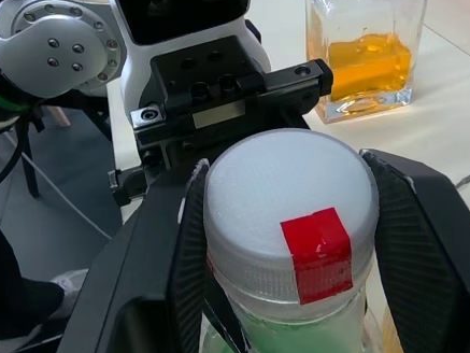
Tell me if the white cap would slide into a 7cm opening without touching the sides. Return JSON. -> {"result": true}
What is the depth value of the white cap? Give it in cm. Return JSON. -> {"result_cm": 8.3}
